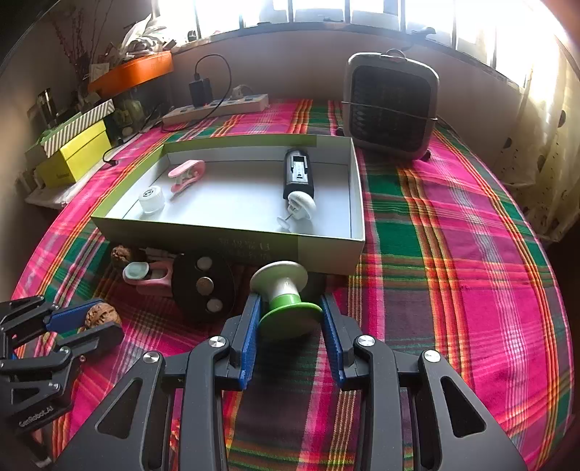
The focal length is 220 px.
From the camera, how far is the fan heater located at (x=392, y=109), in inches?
About 8.0 in
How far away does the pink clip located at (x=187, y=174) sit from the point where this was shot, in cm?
About 21.7 cm
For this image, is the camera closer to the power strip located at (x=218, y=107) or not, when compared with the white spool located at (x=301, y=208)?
No
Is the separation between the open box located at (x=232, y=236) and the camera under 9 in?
Yes
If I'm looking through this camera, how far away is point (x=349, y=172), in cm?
About 21.6 cm
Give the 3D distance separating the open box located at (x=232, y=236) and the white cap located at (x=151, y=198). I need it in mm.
About 124 mm
